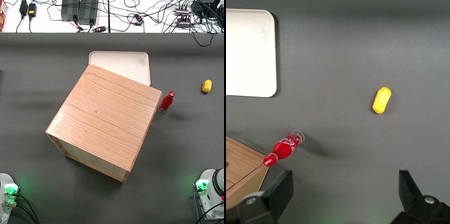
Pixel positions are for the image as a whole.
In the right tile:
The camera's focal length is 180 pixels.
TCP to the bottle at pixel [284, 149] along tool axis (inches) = 13.2
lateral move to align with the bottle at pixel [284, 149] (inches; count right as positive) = -7.5
